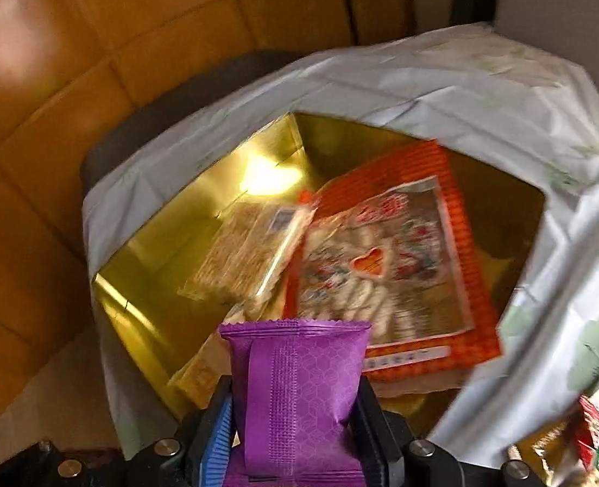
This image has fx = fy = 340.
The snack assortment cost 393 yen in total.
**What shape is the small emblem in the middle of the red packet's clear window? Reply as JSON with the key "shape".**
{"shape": "heart"}

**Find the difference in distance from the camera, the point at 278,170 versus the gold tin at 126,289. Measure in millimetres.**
81

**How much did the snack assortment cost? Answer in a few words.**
393 yen

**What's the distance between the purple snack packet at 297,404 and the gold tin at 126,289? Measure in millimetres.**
257

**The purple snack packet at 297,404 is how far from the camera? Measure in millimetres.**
97

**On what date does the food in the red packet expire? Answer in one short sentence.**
I can't tell the expiry date from this photo.

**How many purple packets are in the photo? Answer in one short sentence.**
There is one purple packet.

